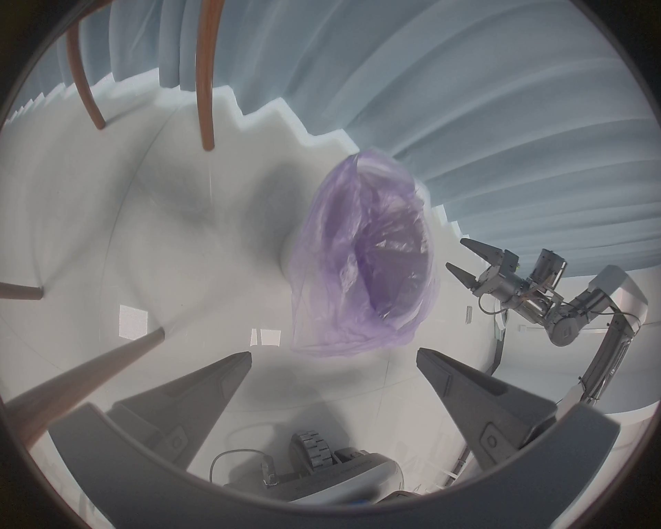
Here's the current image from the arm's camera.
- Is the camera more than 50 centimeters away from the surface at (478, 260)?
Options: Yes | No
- Yes
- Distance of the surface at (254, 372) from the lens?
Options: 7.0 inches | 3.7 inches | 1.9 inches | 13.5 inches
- 13.5 inches
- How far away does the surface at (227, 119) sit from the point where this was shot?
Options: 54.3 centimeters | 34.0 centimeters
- 34.0 centimeters
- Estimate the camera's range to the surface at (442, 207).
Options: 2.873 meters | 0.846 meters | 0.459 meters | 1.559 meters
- 0.846 meters
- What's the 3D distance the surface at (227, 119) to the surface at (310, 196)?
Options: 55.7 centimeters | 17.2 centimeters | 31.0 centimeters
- 31.0 centimeters
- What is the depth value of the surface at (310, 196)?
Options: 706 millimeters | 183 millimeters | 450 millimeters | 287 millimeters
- 450 millimeters
